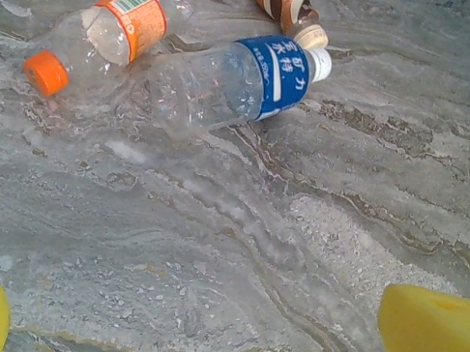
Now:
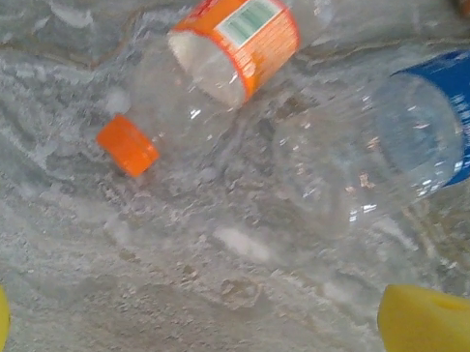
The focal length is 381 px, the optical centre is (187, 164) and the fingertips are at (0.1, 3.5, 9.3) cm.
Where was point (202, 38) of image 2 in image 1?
[101, 7]
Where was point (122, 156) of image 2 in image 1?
[41, 72]
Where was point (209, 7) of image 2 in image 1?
out of view
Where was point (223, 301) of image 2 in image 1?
[108, 185]
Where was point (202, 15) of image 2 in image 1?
out of view
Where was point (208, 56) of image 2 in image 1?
[104, 17]
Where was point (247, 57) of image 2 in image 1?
[128, 20]
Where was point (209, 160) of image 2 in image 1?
[106, 100]
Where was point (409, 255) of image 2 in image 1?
[246, 167]
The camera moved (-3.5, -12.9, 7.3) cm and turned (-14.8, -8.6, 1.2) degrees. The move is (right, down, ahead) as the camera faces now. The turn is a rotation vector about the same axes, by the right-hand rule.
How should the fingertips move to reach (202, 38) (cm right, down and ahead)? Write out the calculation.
In image 1: (101, 7)
Lens distortion: small
Corrected for the turn = (101, 7) rotated by (14.8, 8.6, -1.2) degrees = (146, -117)
Shift in y = -117 − 38 = -155 px
Pixels from centre = -117 − 164 = -281 px
Depth = (focal length × move down − pixels from centre × move ahead) / shift = (381 × (-12.9) − (-281) × 7.3) / (-155) = (-4914.9 − (-2051.3)) / (-155) = -2863.6 / (-155) = 18.5 cm
Right of the camera = (x − centre x) × depth / focal length = (202 − 187) × 18.5 / 381 = 0.7 cm
Down from the camera = (y − centre y) × depth / focal length = (38 − 164) × 18.5 / 381 = -6.1 cm
Offset = (right, down, depth) − fingertips = (0.7, -6.1, 18.5) − (0.1, 3.5, 9.3) = (0.6, -9.6, 9.2) cm
Between the fingers? no
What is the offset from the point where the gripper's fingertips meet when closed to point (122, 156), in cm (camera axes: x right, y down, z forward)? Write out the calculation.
In image 1: (41, 72)
Lens distortion: small
Corrected for the turn = (41, 72) rotated by (14.8, 8.6, -1.2) degrees = (90, -32)
Shift in y = -32 − 156 = -188 px
Pixels from centre = -32 − 164 = -196 px
Depth = (focal length × move down − pixels from centre × move ahead) / shift = (381 × (-12.9) − (-196) × 7.3) / (-188) = (-4914.9 − (-1430.8)) / (-188) = -3484.1 / (-188) = 18.5 cm
Right of the camera = (x − centre x) × depth / focal length = (122 − 187) × 18.5 / 381 = -3.2 cm
Down from the camera = (y − centre y) × depth / focal length = (156 − 164) × 18.5 / 381 = -0.4 cm
Offset = (right, down, depth) − fingertips = (-3.2, -0.4, 18.5) − (0.1, 3.5, 9.3) = (-3.3, -3.9, 9.2) cm
Between the fingers? no
